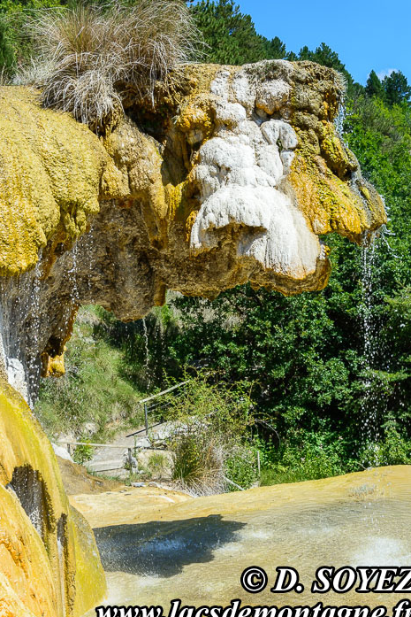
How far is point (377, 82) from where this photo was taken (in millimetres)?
42431

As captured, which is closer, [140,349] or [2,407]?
[2,407]

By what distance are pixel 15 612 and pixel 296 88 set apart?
3.60 meters

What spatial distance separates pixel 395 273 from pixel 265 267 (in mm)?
10173

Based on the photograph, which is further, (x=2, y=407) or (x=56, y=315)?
(x=56, y=315)

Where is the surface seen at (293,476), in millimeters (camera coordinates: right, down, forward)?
(1633, 3103, 12143)

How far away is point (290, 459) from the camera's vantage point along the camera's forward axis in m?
13.2

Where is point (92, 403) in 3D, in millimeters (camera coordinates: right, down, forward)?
(-2654, 2219, 15446)

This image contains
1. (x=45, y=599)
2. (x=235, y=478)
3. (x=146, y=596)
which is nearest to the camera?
(x=45, y=599)

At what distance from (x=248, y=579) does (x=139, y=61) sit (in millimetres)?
3574

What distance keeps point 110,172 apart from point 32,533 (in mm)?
2478

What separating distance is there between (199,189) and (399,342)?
9.60 m

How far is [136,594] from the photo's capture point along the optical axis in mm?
4239

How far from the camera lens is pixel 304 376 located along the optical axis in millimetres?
14040

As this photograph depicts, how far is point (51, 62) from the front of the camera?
14.2 ft

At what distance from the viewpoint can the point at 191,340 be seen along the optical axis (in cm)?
1533

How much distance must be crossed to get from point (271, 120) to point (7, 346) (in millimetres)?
2262

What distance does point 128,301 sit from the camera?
5.46 metres

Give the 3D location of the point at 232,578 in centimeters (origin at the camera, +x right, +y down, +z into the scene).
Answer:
(19, 188, 457)

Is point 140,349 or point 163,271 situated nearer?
point 163,271

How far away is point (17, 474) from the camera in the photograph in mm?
3195

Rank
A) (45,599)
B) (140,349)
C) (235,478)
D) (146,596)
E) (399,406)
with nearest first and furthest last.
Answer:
(45,599) < (146,596) < (235,478) < (399,406) < (140,349)

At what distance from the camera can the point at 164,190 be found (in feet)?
15.2
